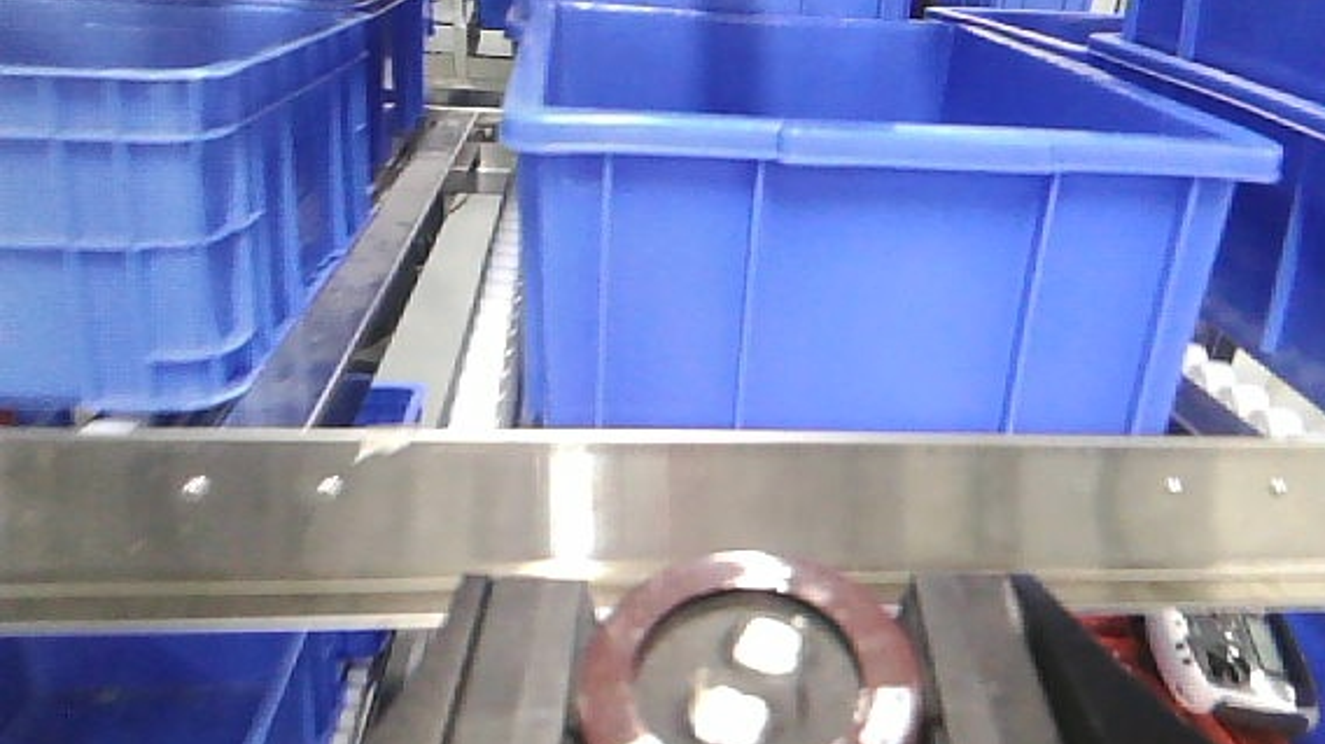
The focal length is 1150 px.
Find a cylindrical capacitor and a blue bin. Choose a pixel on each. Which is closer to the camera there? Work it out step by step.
Cylindrical capacitor: pixel (749, 684), depth: about 9.6 cm
Blue bin: pixel (805, 220), depth: about 52.1 cm
Compare the depths: 9.6 < 52.1
Closer to the camera: cylindrical capacitor
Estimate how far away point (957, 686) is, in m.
0.095
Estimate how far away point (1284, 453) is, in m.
0.597
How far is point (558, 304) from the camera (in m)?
0.528
